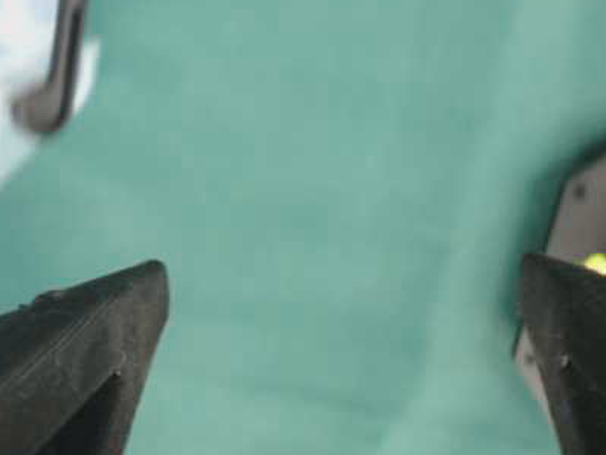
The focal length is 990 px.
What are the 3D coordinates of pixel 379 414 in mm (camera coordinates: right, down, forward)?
(37, 90, 476)

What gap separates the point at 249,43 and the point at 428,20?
0.253 feet

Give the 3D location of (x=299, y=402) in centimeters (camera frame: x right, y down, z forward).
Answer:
(-0.1, 8.4, 47.5)

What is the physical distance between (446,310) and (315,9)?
15.0cm

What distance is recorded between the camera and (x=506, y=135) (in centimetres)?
43.7

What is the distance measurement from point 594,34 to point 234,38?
6.12 inches

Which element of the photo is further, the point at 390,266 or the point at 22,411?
the point at 390,266

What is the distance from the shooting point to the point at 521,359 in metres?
0.444

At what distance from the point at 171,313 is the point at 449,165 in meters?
0.145

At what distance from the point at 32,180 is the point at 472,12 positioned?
20.6 cm

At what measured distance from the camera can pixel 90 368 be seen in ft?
0.406

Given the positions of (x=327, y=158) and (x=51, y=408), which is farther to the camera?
(x=327, y=158)

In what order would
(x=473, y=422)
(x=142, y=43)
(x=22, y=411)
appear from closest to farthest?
(x=22, y=411), (x=142, y=43), (x=473, y=422)

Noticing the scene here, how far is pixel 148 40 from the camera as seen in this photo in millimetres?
428

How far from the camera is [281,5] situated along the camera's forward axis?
424mm

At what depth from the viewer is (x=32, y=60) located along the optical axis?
0.277 metres

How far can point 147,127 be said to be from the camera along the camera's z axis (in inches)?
17.24

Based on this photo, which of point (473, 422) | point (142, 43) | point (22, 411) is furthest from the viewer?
point (473, 422)

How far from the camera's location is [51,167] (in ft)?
1.454

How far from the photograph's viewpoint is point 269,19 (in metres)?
0.425

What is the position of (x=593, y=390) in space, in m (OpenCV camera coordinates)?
(0.038, 0.021, 0.129)

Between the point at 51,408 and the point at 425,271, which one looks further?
the point at 425,271

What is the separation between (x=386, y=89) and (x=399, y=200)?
0.166ft
